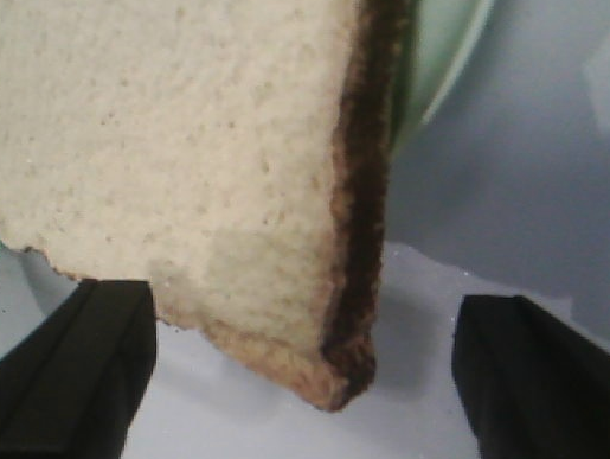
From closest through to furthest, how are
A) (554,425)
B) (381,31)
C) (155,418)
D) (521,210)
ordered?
(554,425), (381,31), (521,210), (155,418)

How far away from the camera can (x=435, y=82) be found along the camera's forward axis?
0.376 feet

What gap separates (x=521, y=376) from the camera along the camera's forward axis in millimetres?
87

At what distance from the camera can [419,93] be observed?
117 millimetres

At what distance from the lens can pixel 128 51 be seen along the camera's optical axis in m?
0.133

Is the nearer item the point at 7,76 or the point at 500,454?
the point at 500,454

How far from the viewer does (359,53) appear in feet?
0.333

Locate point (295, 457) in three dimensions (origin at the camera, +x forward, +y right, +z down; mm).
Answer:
(212, -3, 80)

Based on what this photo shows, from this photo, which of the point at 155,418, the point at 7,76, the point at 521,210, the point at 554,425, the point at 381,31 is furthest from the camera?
the point at 155,418

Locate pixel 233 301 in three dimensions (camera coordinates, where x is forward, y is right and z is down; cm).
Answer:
(12.6, -1.5, 1.5)

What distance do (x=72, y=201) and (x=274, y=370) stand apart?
0.074m

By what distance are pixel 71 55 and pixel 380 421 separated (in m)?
0.134

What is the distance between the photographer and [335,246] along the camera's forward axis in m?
0.109

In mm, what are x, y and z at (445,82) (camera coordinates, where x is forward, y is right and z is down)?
(114, 28, -29)

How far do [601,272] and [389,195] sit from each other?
0.050m

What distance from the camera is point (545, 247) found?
0.412 ft

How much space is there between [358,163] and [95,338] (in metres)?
0.053

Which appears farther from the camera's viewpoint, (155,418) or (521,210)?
(155,418)

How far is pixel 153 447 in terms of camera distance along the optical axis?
279 millimetres

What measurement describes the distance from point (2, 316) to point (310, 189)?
28.6cm

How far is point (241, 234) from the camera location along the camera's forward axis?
12.2cm

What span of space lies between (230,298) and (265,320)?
1.0 cm

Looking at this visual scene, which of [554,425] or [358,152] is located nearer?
[554,425]
